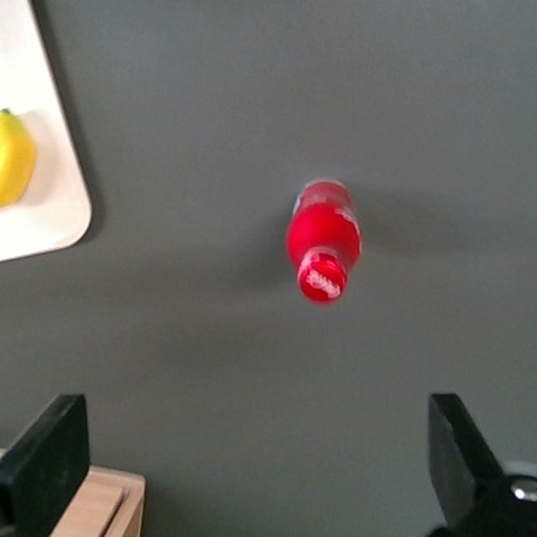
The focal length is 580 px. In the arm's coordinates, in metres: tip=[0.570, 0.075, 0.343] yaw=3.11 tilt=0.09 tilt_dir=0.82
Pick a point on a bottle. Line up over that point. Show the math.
Bottle: at (322, 230)
Going straight down, the gripper lands at: (298, 203)
Offset right in the image ≈ 0.018 m
Offset up in the image ≈ -0.005 m
Image right, in the arm's axes = (cos(yaw), sin(yaw)) = (cos(3.11), sin(3.11)) = (-1.000, 0.032)
Image up, in the arm's axes = (-sin(yaw), cos(yaw)) = (-0.032, -1.000)
Move = offset right × image right + offset up × image up = 0.018 × (-1.000, 0.032) + (-0.005) × (-0.032, -1.000) = (-0.018, 0.006) m
Target = tip + move = (0.570, 0.075) + (-0.018, 0.006) = (0.552, 0.081) m
Length of the move = √((-0.018)² + 0.006²) = 0.019 m
Lined up before moving (within 0.02 m)? 0.019 < 0.02, so yes
